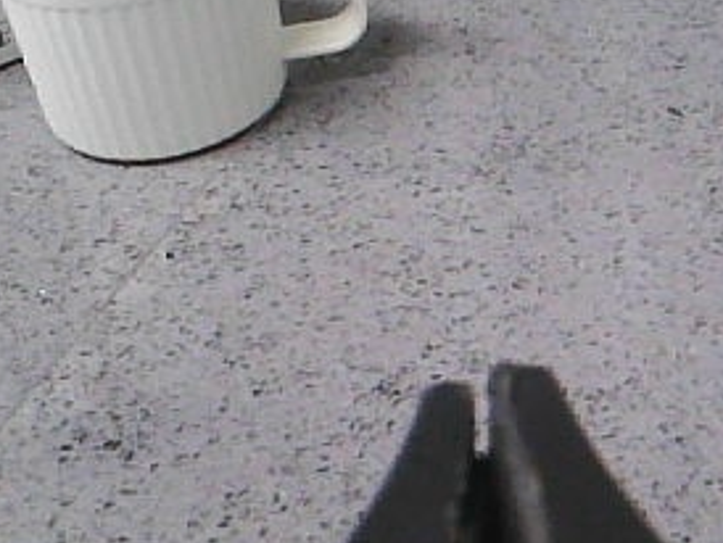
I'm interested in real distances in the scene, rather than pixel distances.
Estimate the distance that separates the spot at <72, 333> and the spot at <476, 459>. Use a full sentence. In the real scene, the spot at <72, 333> and the spot at <476, 459> are separated by 9.5 inches, point to point.
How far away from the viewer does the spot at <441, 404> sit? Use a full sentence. The z-distance from the camera to the spot at <441, 404> is 4.3 inches.
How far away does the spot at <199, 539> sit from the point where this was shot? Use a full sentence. The camera is separated from the spot at <199, 539> by 10.8 inches.
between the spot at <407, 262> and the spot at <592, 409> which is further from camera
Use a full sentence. For the spot at <407, 262> versus the spot at <592, 409>, the deeper object is the spot at <407, 262>.
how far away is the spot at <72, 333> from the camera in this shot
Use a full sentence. The distance between the lens and the spot at <72, 333> is 12.9 inches.
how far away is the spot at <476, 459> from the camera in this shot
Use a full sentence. In camera coordinates, the spot at <476, 459> has a depth of 3.9 inches.
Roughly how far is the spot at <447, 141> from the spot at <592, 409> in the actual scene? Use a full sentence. Going straight from the spot at <447, 141> to the spot at <592, 409> covers 4.4 inches.
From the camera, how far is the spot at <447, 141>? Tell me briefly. The spot at <447, 141> sits 14.6 inches from the camera.
